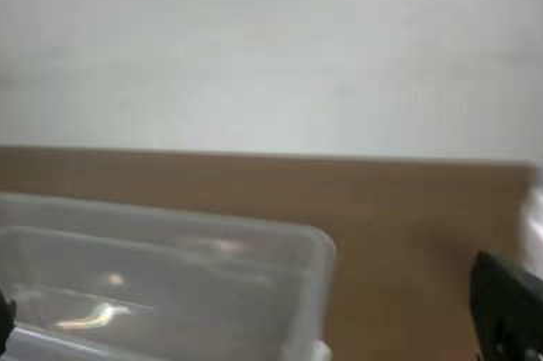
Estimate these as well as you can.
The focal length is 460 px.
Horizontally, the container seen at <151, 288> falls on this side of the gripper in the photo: left
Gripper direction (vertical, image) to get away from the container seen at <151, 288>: up.
